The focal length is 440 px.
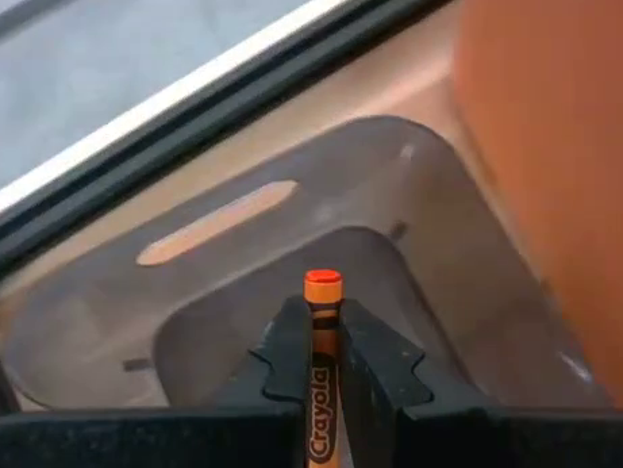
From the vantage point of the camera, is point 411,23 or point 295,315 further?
point 411,23

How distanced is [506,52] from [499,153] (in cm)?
4.8

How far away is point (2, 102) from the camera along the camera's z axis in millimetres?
1143

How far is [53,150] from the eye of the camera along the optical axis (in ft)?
3.592

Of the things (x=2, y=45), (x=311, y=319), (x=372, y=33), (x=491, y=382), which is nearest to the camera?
(x=311, y=319)

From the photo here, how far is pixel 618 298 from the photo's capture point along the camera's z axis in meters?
0.144

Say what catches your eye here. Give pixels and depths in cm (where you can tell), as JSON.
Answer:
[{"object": "brown bin", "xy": [295, 238], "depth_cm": 19.9}, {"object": "orange crayon", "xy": [320, 348]}]

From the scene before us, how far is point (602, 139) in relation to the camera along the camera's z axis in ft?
0.382

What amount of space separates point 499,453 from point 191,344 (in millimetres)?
171

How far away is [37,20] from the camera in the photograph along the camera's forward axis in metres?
1.206

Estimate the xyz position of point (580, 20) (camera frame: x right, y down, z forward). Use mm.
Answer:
(62, -49, 105)

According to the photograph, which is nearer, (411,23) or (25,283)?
(25,283)

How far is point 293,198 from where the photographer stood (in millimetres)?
202

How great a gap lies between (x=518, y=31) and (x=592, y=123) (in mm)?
39

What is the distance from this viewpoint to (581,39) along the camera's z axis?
0.352ft

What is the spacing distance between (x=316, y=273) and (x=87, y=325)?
142 mm

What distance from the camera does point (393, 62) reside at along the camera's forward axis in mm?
216

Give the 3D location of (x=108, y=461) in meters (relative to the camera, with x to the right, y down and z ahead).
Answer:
(-0.017, 0.019, 0.035)
